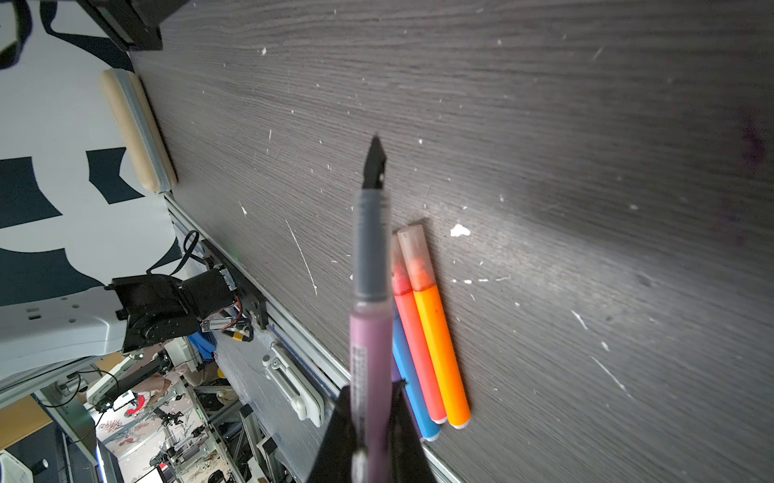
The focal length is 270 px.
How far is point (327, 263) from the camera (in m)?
0.247
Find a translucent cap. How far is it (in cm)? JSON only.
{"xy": [412, 234], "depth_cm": 15.7}
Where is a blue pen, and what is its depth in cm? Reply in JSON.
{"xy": [428, 428], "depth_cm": 20.7}
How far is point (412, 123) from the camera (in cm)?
14.5
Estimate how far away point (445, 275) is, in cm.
16.5
